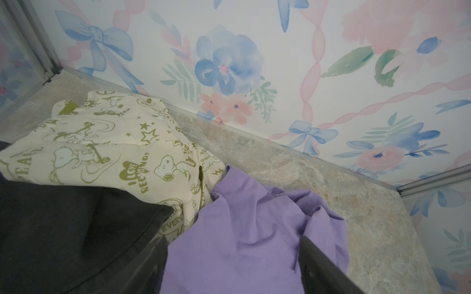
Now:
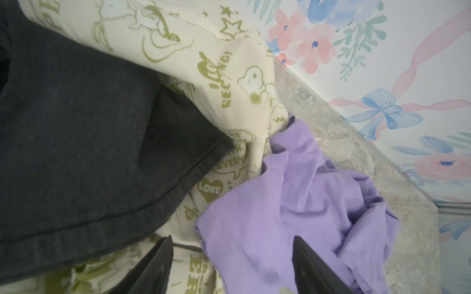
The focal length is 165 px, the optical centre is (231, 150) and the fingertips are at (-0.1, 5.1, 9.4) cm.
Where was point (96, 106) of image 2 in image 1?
[54, 222]
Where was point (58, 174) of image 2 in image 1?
[27, 278]
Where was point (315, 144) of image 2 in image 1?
[252, 181]
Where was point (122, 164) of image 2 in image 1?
[69, 257]
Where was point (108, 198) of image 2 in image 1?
[60, 282]
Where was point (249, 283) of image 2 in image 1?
out of view
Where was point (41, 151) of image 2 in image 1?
[16, 265]
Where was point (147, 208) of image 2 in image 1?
[88, 281]
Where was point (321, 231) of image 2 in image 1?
[276, 253]
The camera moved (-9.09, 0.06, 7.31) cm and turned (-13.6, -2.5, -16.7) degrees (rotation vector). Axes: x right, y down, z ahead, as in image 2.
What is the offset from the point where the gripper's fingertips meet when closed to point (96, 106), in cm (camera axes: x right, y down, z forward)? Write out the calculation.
Match in image 1: (54, 222)
Lens distortion: small
Without the rotation = (54, 222) rotated by (13.6, 2.5, 16.7) degrees = (68, 130)
Disparity in x = 68 - 96 = -28 px
Pixels from centre = 68 - 231 = -163 px
Depth = (focal length * move right - pixels from centre * move ahead) / disparity = (165 * (-9.09) - (-163) * 7.31) / (-28) = (-1499.85 - (-1191.53)) / (-28) = -308.32 / (-28) = 11.0 cm
Right of the camera ~ -9.0 cm
Down from the camera ~ -2.8 cm
Offset = (right, down, depth) - fingertips = (-9.0, -2.8, 11.0) - (-0.1, 5.1, 9.4) = (-8.9, -7.9, 1.6) cm
Would the fingertips close on that exact spot? no
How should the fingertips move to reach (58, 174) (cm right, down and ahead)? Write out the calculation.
Match in image 1: (27, 278)
Lens distortion: small, but non-square pixels can throw off triangulation
Depth by eye ~ 8.2 cm
Right of the camera = (x - centre x) * depth / focal length = (58 - 231) * 8.2 / 165 = -8.6 cm
Down from the camera = (y - centre y) * depth / focal length = (174 - 150) * 8.2 / 165 = 1.2 cm
Offset = (right, down, depth) - fingertips = (-8.6, 1.2, 8.2) - (-0.1, 5.1, 9.4) = (-8.5, -3.9, -1.2) cm
Would the fingertips close on that exact spot? no
